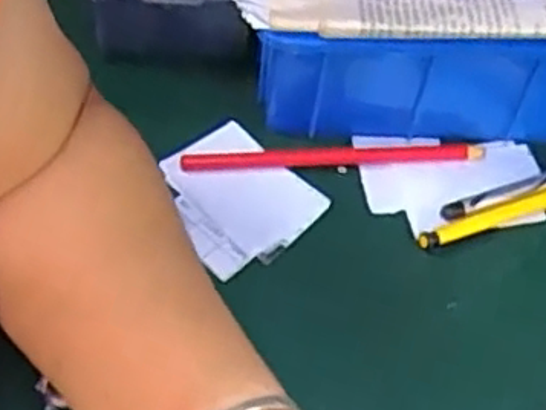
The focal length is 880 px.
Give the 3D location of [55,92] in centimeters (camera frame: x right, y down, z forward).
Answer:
(-8.6, -4.4, 34.6)

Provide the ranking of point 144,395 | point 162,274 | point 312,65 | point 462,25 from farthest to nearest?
point 312,65
point 462,25
point 162,274
point 144,395

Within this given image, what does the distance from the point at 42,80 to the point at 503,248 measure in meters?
0.257

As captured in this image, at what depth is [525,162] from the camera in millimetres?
495

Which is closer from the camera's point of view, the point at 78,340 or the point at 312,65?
the point at 78,340

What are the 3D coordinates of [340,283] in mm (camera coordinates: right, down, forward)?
(34, 39, 448)

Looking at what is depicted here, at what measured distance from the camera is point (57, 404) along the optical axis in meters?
0.386

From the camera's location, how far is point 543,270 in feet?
1.534

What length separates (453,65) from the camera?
1.620 ft

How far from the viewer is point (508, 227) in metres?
0.473

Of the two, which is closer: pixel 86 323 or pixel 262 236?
pixel 86 323

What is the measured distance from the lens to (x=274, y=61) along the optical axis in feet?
1.567

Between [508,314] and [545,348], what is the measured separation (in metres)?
0.023

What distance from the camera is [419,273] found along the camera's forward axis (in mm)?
455

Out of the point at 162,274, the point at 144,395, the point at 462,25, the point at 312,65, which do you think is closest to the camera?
the point at 144,395

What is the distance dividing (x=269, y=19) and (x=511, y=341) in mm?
196

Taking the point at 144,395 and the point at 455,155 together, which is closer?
the point at 144,395

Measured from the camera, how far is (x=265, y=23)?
1.402ft

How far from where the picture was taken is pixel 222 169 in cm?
47.6

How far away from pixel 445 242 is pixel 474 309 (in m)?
0.038

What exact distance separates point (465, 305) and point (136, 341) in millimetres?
203

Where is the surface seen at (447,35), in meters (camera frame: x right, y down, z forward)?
(0.082, -0.080, 0.419)

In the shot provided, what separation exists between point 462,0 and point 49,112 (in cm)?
20.7
